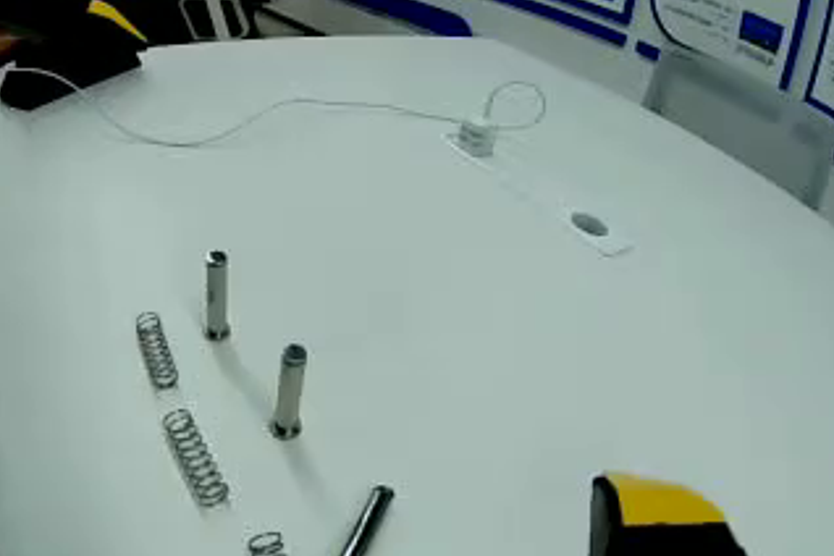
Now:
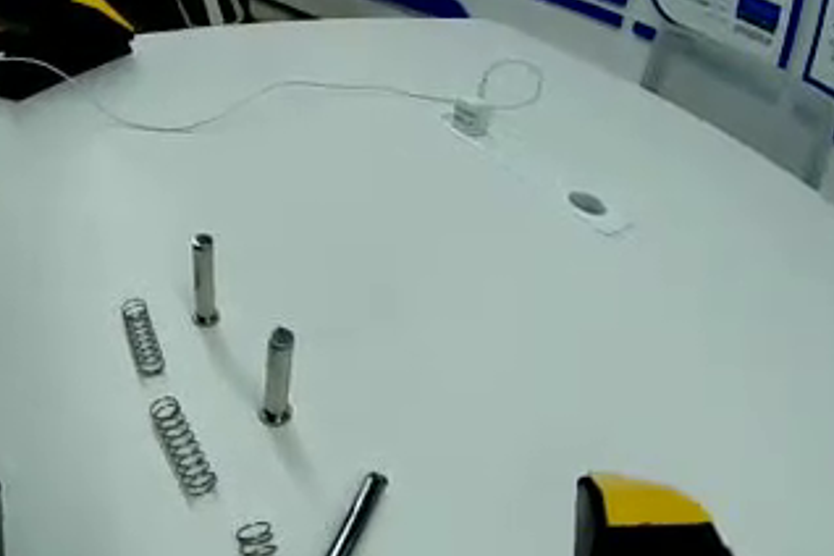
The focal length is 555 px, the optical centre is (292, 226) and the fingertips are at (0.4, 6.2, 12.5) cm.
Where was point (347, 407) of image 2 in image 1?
[356, 420]
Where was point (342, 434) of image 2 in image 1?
[351, 446]
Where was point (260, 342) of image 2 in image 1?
[274, 357]
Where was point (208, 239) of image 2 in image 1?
[222, 256]
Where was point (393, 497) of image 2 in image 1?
[400, 510]
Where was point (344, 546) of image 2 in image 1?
out of view
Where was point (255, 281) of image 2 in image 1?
[263, 295]
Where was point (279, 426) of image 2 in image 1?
[289, 439]
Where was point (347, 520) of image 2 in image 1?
[355, 531]
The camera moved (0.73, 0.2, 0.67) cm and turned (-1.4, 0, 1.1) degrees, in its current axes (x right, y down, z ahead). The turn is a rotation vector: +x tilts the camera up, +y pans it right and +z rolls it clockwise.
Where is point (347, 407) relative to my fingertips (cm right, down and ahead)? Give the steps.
In image 1: (356, 420)
Lens distortion: too large to triangulate
Depth ≈ 28.1 cm
Right of the camera ≈ 2.9 cm
Down from the camera ≈ 9.6 cm
Offset = (right, down, depth) - fingertips = (2.9, 9.6, 28.1) - (0.4, 6.2, 12.5) = (2.5, 3.4, 15.6) cm
Would the fingertips close on that exact spot? no
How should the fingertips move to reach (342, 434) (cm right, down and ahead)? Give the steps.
In image 1: (351, 446)
Lens distortion: too large to triangulate
Depth ≈ 26.6 cm
Right of the camera ≈ 2.5 cm
Down from the camera ≈ 10.5 cm
Offset = (right, down, depth) - fingertips = (2.5, 10.5, 26.6) - (0.4, 6.2, 12.5) = (2.1, 4.3, 14.1) cm
Would the fingertips close on that exact spot? no
